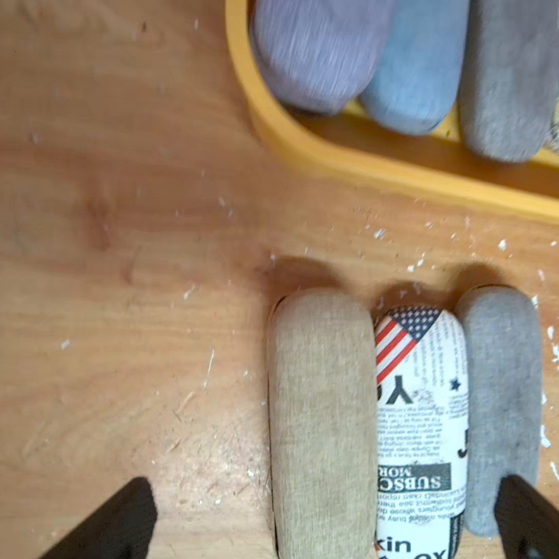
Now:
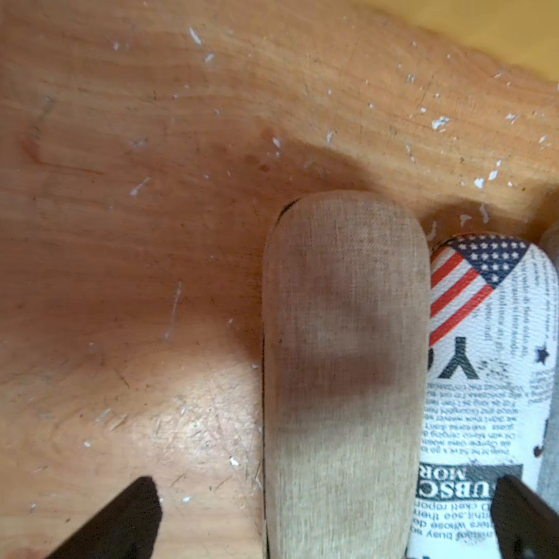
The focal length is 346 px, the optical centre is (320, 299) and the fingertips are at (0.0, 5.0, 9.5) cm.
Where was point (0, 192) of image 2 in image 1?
[108, 302]
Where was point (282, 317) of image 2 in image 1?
[279, 369]
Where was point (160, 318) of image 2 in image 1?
[200, 374]
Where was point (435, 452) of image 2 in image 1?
[388, 456]
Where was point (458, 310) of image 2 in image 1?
[395, 358]
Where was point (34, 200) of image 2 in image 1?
[128, 305]
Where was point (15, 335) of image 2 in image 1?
[112, 390]
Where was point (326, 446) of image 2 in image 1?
[310, 451]
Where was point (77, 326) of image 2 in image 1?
[149, 382]
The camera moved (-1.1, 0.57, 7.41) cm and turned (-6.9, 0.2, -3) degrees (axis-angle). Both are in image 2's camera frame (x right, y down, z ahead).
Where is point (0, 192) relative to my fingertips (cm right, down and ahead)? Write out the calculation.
Same point in image 1: (108, 302)
Lens distortion: small
Without the rotation = (108, 302) rotated by (6.9, -0.2, 3) degrees = (106, 249)
Shift in x = 106 - 0 = 106 px
Pixels from centre = 106 - 320 = -214 px
Depth = (focal length * move right - pixels from centre * move ahead) / shift = (346 * (-1.1) - (-214) * 7.41) / 106 = (-380.6 - (-1585.74)) / 106 = 1205.14 / 106 = 11.4 cm
Right of the camera ~ -10.6 cm
Down from the camera ~ -3.3 cm
From the fingertips = (right, down, depth) - fingertips = (-10.6, -3.3, 11.4) - (0.0, 5.0, 9.5) = (-10.6, -8.3, 1.9) cm
Between the fingers? no
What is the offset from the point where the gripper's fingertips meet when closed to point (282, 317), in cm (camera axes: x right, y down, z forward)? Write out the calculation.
Same point in image 1: (279, 369)
Lens distortion: small
Without the rotation = (279, 369) rotated by (6.9, -0.2, 3) degrees = (276, 324)
Shift in y = 324 - 317 = 7 px, too small to triangulate
Depth by eye ~ 11.1 cm
Right of the camera = (x - centre x) * depth / focal length = (282 - 320) * 11.1 / 346 = -1.2 cm
Down from the camera = (y - centre y) * depth / focal length = (317 - 299) * 11.1 / 346 = 0.6 cm
From the fingertips = (right, down, depth) - fingertips = (-1.2, 0.6, 11.1) - (0.0, 5.0, 9.5) = (-1.2, -4.4, 1.6) cm
Between the fingers? no
